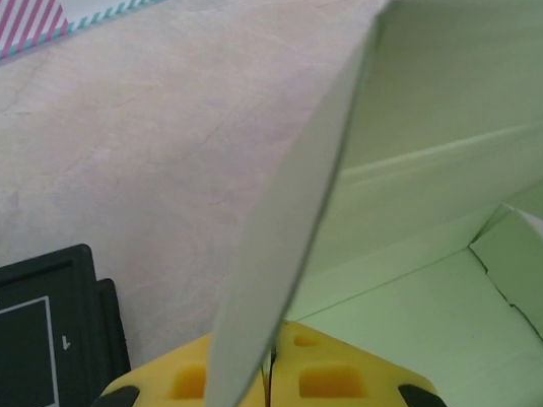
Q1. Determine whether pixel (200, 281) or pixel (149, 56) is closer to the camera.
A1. Pixel (200, 281)

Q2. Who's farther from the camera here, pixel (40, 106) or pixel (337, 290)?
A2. Pixel (40, 106)

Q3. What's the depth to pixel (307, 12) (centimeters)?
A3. 35.0 centimeters

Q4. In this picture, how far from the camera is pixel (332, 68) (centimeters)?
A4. 31.0 centimeters

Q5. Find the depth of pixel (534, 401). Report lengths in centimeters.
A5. 18.6 centimeters

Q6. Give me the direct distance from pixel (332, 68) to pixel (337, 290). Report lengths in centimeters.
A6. 19.2 centimeters

